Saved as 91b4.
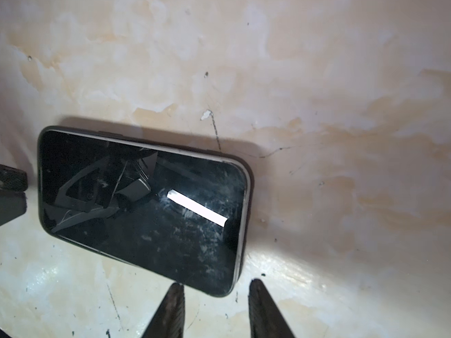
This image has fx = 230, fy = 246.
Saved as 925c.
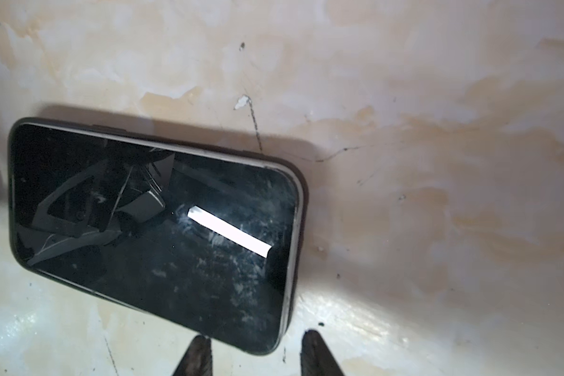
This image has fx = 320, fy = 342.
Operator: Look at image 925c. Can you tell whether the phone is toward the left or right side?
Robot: left
